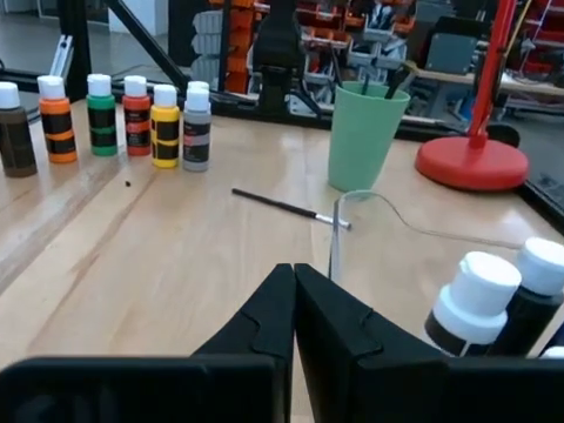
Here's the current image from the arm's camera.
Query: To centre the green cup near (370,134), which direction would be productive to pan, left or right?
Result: right
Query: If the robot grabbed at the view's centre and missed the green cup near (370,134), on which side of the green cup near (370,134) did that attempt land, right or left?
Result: left
